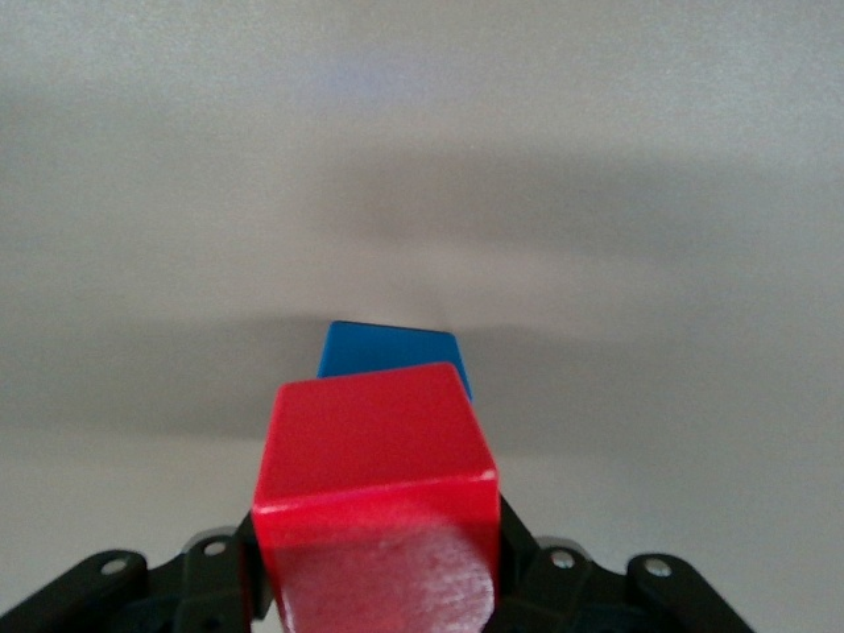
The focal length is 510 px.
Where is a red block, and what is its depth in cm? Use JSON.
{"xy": [376, 501], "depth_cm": 10.7}
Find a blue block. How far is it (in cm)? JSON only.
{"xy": [359, 348], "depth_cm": 19.0}
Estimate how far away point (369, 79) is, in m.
0.168
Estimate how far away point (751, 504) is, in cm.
25.3
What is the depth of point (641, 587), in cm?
10.0
